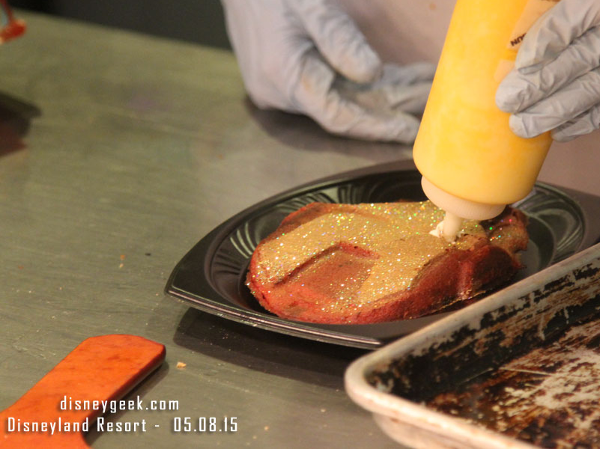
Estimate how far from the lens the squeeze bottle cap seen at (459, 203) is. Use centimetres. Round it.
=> About 64 centimetres
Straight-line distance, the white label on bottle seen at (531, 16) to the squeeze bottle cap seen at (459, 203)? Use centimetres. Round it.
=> About 11 centimetres
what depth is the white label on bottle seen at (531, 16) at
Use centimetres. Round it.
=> About 61 centimetres
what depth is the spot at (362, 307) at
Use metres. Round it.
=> About 0.65 metres
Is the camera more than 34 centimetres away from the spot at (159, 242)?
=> Yes
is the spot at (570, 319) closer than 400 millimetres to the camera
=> No
